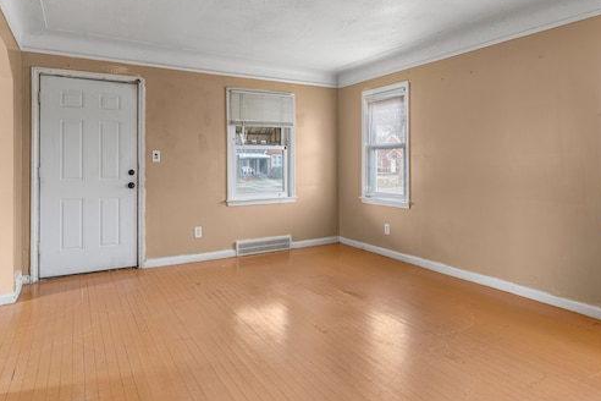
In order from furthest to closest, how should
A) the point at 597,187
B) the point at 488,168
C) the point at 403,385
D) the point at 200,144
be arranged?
the point at 200,144
the point at 488,168
the point at 597,187
the point at 403,385

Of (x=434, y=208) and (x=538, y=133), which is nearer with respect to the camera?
(x=538, y=133)

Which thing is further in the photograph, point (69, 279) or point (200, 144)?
point (200, 144)

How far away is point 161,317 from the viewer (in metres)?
3.14

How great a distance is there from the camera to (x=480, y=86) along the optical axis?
154 inches

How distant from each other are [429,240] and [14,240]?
13.8 feet

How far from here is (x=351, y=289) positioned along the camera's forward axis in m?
3.88

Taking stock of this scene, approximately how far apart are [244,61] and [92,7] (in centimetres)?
205

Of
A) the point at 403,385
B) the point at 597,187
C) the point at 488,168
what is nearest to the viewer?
the point at 403,385

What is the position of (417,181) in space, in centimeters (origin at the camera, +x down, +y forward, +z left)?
(-23, 468, -139)

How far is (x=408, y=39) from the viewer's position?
4.18 metres

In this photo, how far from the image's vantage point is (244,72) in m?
5.02

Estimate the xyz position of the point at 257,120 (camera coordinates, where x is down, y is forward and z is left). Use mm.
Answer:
(-1080, 5133, 589)

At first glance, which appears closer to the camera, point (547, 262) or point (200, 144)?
point (547, 262)

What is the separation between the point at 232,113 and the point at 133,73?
1.26 metres

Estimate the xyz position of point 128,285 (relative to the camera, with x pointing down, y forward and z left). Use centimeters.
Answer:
(86, 390, 175)

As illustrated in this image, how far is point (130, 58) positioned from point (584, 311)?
5026 millimetres

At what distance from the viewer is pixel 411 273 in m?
4.42

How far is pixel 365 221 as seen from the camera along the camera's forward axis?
215 inches

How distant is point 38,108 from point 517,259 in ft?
16.3

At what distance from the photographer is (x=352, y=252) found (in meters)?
5.37

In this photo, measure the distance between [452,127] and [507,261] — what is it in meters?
1.46

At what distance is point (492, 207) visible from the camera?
389cm
